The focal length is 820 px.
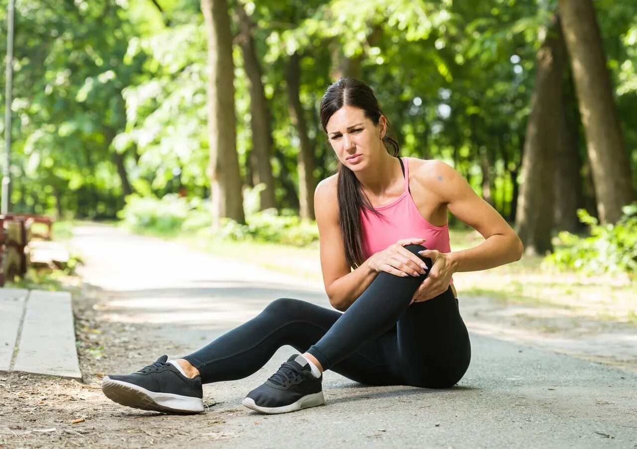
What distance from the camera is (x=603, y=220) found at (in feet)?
41.5

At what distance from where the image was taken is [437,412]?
354 centimetres

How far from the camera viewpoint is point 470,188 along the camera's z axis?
12.5 ft

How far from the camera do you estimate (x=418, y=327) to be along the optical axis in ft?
12.6

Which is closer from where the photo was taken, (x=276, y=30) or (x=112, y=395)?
(x=112, y=395)

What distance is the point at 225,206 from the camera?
1944 centimetres

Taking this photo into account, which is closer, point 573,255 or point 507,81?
point 573,255

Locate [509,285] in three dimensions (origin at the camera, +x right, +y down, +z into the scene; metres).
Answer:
(2.64, 0.84, 11.41)

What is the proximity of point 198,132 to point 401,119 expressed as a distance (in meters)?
14.6

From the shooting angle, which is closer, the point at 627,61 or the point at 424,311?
the point at 424,311

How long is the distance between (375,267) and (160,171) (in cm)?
2732

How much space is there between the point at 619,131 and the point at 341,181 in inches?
387

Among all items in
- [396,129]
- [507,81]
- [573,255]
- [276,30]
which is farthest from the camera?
[396,129]

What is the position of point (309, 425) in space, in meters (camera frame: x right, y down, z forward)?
(-0.04, 0.83, 3.40)

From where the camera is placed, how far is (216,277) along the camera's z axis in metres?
11.7

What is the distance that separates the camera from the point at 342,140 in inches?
153

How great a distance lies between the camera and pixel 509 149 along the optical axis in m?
42.4

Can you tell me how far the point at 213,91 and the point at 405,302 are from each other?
16.2 meters

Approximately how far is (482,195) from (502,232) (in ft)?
120

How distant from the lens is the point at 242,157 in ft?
109

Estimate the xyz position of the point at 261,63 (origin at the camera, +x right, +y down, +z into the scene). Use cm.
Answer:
(-181, -507, 2603)

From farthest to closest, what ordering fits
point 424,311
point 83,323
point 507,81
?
point 507,81
point 83,323
point 424,311

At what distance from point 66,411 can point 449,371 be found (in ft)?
6.04
